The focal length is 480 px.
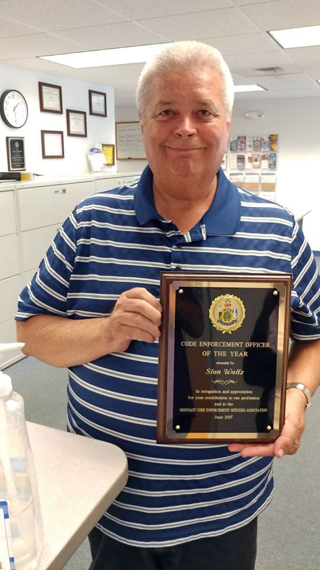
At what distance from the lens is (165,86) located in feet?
3.40

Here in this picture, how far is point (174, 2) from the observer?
2.81m

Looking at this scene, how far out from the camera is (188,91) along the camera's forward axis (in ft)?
3.34

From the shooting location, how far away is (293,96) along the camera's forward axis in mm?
7621

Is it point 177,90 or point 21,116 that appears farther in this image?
point 21,116

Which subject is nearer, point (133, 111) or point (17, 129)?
point (17, 129)

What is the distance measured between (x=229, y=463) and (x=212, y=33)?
332 cm

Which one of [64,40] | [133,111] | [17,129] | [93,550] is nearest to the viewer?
[93,550]

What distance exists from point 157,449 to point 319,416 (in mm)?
2509

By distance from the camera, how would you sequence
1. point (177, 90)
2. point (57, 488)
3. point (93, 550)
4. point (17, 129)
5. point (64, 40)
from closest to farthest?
1. point (57, 488)
2. point (177, 90)
3. point (93, 550)
4. point (64, 40)
5. point (17, 129)

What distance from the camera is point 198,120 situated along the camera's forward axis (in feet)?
3.43

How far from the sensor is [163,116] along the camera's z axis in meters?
1.05

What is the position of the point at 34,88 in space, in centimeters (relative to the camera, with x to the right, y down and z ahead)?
(-125, -196, 479)

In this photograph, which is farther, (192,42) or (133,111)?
(133,111)

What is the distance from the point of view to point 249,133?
821 cm

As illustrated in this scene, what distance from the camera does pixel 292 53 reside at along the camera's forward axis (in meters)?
4.34

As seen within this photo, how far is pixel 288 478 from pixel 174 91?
2.19m

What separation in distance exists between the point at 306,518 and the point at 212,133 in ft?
6.44

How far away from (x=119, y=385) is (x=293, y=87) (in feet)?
21.5

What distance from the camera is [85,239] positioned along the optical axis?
1101 millimetres

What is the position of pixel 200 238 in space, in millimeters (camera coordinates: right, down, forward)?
(88, -101, 1061)

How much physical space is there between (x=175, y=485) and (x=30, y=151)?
436cm

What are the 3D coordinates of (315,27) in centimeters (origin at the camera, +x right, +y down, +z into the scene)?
(115, -190, 356)
